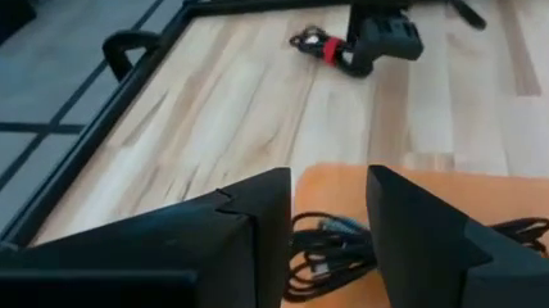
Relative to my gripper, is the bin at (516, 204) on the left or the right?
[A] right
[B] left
[A] right
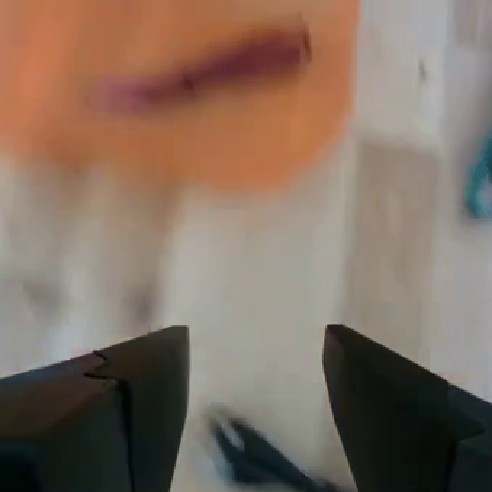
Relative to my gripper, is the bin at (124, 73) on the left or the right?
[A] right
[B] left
[B] left
